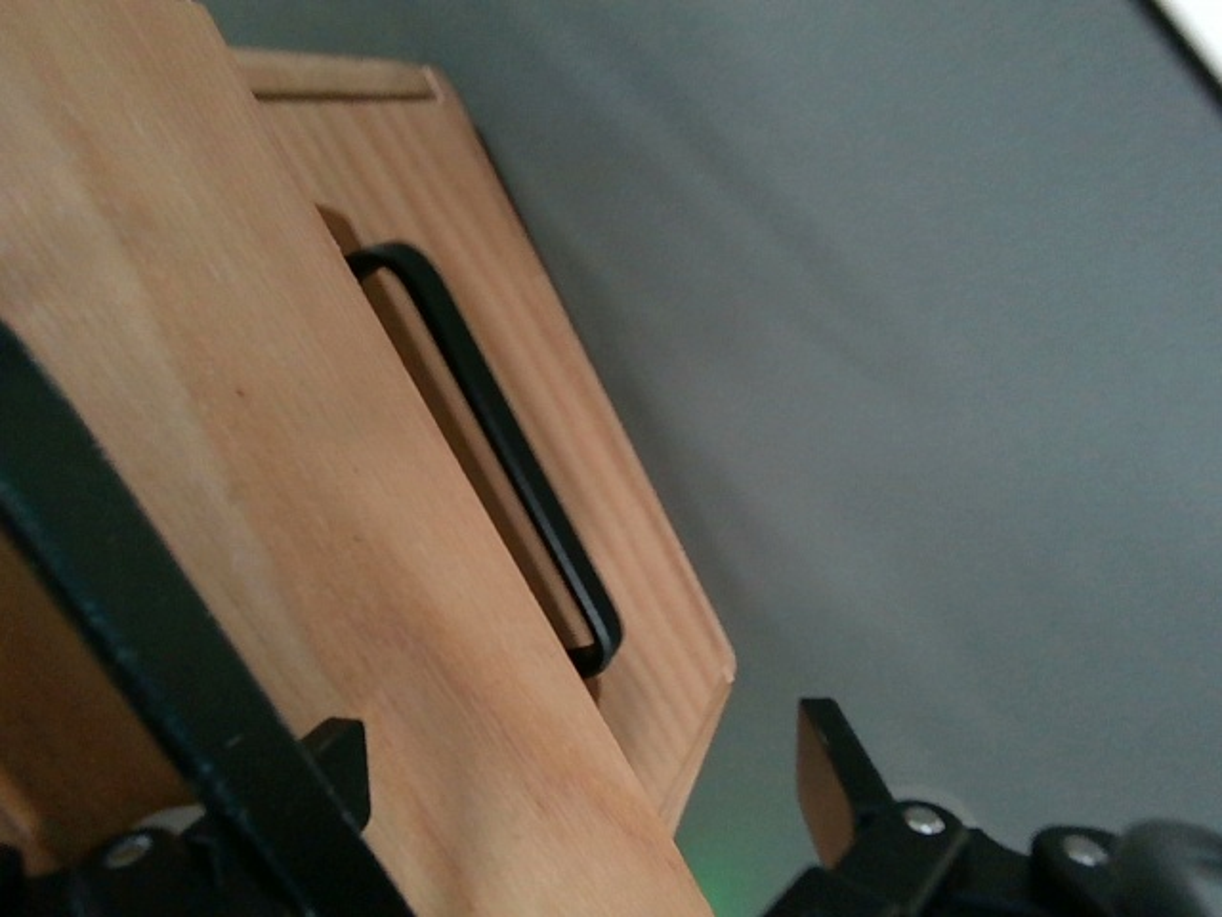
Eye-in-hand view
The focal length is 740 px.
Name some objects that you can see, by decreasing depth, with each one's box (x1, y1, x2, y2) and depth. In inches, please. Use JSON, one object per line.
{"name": "wooden cabinet", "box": [239, 50, 733, 825], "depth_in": 11.2}
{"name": "wooden cabinet", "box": [0, 0, 729, 915], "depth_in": 5.4}

